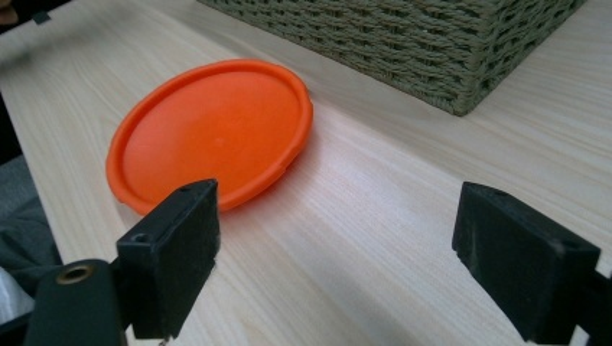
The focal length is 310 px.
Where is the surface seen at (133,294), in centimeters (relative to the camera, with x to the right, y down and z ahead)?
(-3.6, 2.5, 6.4)

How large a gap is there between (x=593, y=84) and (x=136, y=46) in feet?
1.408

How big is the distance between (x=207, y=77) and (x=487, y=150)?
0.219m

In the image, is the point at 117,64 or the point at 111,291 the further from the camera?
the point at 117,64

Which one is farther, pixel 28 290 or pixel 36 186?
pixel 28 290

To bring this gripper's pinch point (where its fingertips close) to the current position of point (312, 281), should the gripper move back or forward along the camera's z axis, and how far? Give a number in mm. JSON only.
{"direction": "forward", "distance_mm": 51}

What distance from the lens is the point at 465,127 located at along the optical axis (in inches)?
7.96

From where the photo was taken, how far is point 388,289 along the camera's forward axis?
153mm

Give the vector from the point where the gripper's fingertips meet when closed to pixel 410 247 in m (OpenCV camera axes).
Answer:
(0.046, 0.032, 0.051)

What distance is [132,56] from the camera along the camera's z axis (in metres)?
0.354

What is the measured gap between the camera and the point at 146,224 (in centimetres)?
7.0

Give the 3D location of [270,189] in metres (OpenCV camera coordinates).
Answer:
(-0.023, 0.011, 0.204)

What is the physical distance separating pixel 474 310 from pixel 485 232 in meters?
0.080

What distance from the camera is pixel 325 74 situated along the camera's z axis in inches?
10.38

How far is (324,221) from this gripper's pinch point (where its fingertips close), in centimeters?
7.3

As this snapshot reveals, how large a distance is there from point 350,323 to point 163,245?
0.112 meters

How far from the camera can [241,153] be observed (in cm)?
22.1

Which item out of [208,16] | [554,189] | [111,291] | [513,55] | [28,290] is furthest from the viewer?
[208,16]

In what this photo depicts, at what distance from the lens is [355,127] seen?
0.222 m

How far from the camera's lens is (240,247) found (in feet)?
0.602

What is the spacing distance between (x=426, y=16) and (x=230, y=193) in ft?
0.501

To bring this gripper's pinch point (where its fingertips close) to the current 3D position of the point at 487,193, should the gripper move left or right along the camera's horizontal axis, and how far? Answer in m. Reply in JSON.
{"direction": "right", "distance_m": 0.040}

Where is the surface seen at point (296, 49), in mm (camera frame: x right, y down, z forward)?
(-8, -116, 295)

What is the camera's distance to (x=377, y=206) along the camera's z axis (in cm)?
18.2

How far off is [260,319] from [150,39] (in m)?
0.354

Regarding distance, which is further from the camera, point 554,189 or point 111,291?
point 554,189

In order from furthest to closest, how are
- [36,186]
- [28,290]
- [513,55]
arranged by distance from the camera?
[28,290], [36,186], [513,55]
